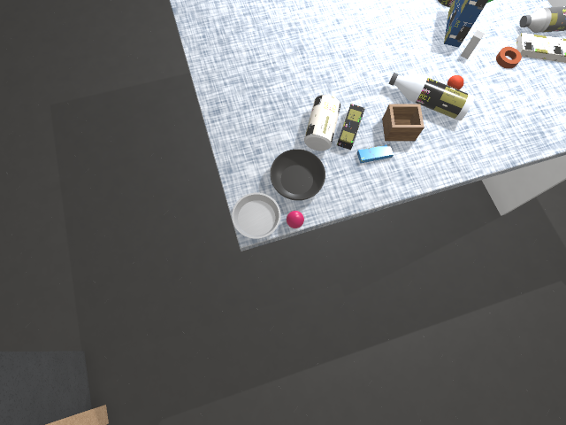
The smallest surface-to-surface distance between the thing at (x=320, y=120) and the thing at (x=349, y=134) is 1.3 centimetres.
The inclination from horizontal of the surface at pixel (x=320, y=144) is 90°.
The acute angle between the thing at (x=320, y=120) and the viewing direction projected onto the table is 9°.
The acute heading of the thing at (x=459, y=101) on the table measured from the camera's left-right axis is 26°.
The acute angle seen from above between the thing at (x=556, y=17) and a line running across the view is 6°.
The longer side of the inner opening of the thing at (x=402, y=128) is 6.1 centimetres.
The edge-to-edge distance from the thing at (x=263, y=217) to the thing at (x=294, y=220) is 1.3 centimetres.
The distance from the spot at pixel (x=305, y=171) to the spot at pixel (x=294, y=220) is 14.3 centimetres.
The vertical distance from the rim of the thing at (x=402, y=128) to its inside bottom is 5.4 centimetres.
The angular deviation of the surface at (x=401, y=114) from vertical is 1°.
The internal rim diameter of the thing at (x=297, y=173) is 12.4 centimetres.
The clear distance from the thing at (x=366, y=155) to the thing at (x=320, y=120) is 6.7 centimetres.
